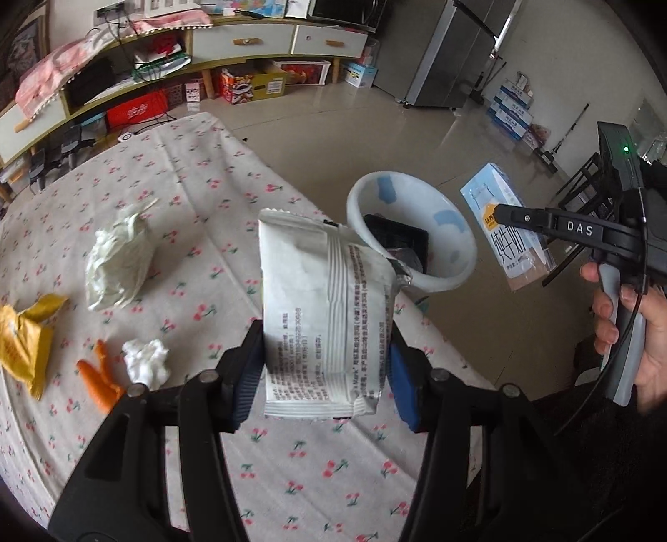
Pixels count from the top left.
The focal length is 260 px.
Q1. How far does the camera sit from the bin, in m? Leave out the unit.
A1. 0.395

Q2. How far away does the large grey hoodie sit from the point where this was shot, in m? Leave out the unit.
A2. No large grey hoodie in this image.

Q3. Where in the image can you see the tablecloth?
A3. (200,200)

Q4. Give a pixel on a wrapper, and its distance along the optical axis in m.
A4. (325,316), 0.096 m

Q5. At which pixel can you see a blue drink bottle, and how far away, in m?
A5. Not in frame.

